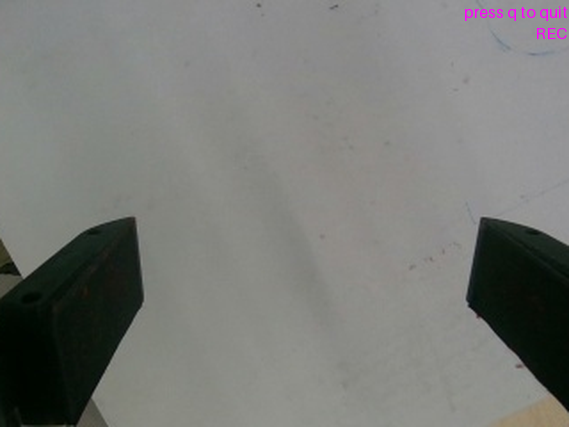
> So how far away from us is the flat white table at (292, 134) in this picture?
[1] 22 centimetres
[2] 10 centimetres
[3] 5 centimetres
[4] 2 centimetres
1
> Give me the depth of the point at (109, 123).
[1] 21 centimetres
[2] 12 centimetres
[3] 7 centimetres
1
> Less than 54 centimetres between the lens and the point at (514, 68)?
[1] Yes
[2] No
1
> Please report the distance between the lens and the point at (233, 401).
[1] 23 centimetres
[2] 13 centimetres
1
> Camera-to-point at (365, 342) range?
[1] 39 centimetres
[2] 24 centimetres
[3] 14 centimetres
2
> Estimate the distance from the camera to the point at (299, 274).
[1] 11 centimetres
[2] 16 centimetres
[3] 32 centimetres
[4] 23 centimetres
4
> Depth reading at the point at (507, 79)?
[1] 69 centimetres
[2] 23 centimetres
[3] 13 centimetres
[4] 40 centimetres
2
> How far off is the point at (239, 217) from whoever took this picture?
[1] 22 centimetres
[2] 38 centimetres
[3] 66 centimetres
1
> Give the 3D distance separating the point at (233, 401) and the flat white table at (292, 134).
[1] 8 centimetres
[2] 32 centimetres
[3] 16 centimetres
3
